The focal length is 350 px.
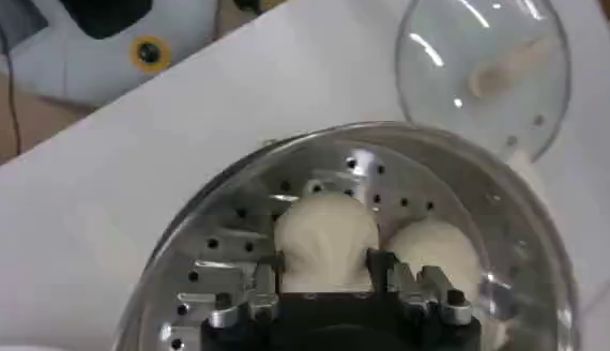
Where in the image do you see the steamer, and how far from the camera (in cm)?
[214, 243], 24.0 cm

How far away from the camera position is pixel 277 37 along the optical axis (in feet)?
1.309

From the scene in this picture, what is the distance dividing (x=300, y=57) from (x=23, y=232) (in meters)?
0.333

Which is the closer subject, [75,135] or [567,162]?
[75,135]

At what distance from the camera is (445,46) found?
45.4cm

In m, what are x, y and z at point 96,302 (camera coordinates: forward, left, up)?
(0.348, 0.208, -0.127)

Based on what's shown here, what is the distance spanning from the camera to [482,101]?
46.6 cm

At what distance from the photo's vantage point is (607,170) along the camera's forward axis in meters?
0.537

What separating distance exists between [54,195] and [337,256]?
0.304 m

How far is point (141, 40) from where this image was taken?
804 millimetres

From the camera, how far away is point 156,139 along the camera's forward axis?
364 mm

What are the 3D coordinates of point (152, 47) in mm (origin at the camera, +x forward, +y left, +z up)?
(809, 353, 295)

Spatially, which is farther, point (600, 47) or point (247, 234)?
point (600, 47)

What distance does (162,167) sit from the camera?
36.5 cm

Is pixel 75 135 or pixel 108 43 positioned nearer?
pixel 75 135

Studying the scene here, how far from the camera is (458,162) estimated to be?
23.9 centimetres

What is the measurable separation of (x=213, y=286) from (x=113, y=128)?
0.702ft

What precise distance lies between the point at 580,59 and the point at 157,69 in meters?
0.823
